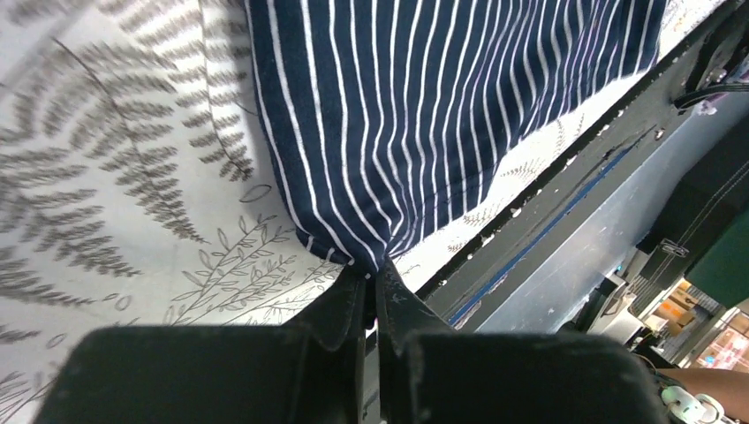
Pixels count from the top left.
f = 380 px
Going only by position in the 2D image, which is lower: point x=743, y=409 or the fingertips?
point x=743, y=409

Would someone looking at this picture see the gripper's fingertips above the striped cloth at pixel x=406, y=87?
no

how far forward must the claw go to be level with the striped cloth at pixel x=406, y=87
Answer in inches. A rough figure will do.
1 in

